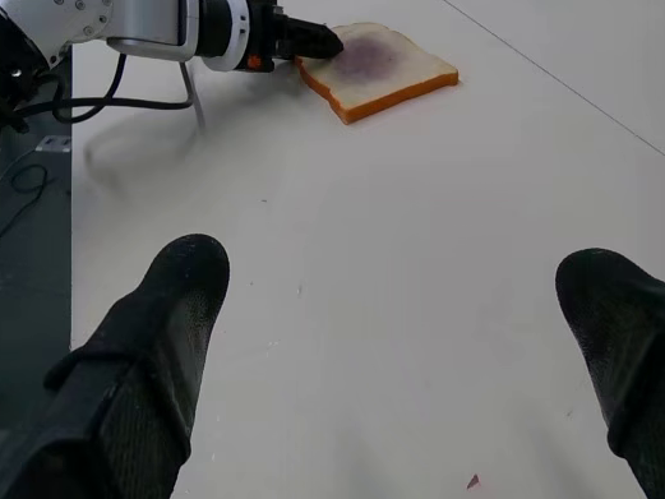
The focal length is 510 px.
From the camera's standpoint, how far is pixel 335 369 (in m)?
0.25

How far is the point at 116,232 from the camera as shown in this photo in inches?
13.52

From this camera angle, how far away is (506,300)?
26.2cm

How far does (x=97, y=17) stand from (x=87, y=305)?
0.19 metres

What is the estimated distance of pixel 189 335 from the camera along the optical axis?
0.272 ft

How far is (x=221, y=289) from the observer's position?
0.327 feet

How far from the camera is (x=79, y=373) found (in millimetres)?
65

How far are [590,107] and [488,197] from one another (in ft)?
0.44

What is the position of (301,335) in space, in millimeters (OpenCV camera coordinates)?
(-16, 45, 265)

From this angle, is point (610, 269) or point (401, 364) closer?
point (610, 269)

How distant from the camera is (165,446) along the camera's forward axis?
0.07m

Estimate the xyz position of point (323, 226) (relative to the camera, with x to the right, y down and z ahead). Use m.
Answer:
(-0.005, -0.015, 0.320)

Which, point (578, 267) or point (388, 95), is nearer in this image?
point (578, 267)

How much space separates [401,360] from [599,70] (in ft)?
1.05

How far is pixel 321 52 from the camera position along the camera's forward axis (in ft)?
1.44

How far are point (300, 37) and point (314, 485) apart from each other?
0.35 metres

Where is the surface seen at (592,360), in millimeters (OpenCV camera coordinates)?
(48, 20, 91)

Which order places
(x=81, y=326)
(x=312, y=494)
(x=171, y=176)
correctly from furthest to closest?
1. (x=171, y=176)
2. (x=81, y=326)
3. (x=312, y=494)

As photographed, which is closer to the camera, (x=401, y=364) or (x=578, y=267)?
(x=578, y=267)

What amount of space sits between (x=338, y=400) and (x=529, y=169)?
207mm

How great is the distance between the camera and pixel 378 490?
213 mm

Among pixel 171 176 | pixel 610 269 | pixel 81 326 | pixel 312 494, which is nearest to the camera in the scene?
pixel 610 269

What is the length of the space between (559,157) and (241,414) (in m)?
0.27
